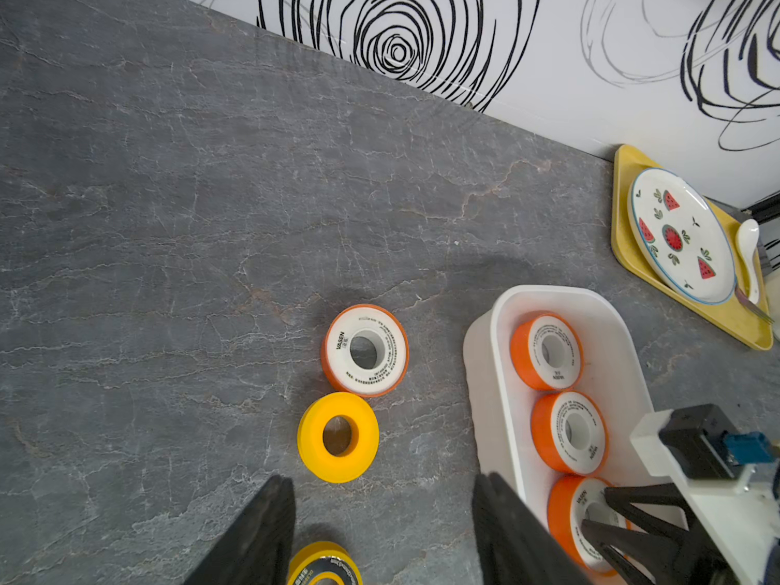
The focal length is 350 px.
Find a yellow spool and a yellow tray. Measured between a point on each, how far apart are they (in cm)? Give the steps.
Yellow spool: pixel (342, 468), depth ≈ 24.6 cm
Yellow tray: pixel (729, 315), depth ≈ 51.0 cm
Offset in the image plane ≈ 54.5 cm
Depth offset = 51.0 - 24.6 = 26.4 cm
Straight-line distance = sqrt(offset in the image plane^2 + depth offset^2) = sqrt(54.5^2 + 26.4^2) = 60.6 cm
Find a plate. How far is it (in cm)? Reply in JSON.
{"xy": [681, 237], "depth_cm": 52.0}
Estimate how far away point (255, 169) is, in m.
0.324
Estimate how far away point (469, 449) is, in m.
0.310
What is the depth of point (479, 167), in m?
0.431
